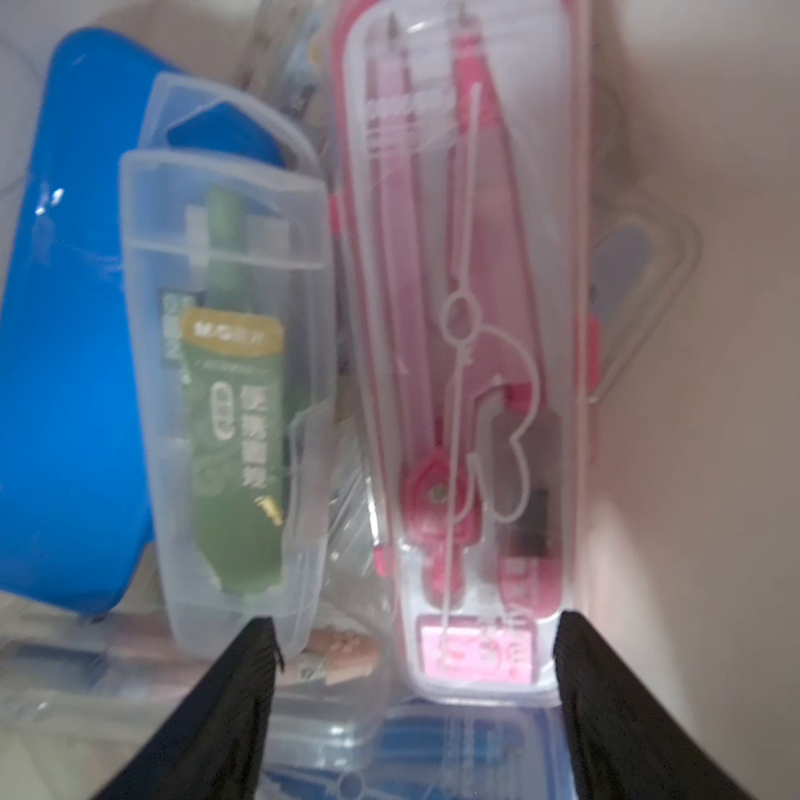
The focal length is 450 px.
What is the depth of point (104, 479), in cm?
12.6
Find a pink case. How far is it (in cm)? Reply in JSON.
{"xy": [458, 81], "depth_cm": 9.5}
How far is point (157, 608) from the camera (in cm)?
14.9
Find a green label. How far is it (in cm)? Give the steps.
Position in the image: (231, 345)
Edge pixels: (190, 450), (282, 450)
Size in pixels = 282 - 190 = 92 px
Physical size ~ 2.3 cm
Distance from the camera = focal length * physical size / size in pixels = 450 * 2.3 / 92 = 11.2 cm
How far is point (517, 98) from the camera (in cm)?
9.4
